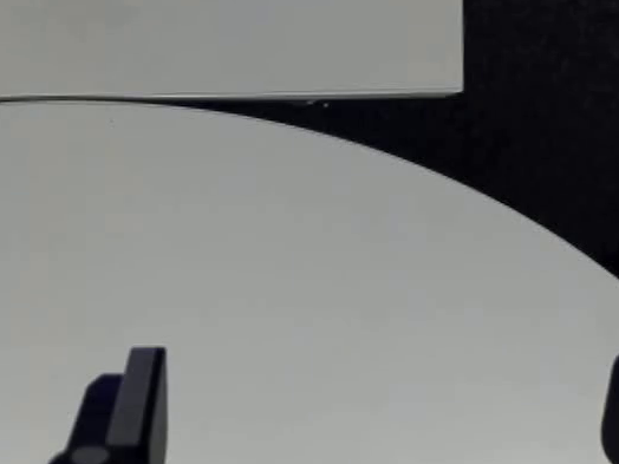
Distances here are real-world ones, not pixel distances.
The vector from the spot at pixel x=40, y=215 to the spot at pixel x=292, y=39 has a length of 19 centimeters.
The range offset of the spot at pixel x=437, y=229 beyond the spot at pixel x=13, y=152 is 8 centimeters.
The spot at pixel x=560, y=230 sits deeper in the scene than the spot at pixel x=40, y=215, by 94 centimeters.
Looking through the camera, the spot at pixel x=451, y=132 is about 133 centimeters away.
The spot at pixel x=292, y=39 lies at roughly 50 centimeters from the camera.
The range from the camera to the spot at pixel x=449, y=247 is 53 centimeters.
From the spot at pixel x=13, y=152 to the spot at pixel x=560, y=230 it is 111 centimeters.
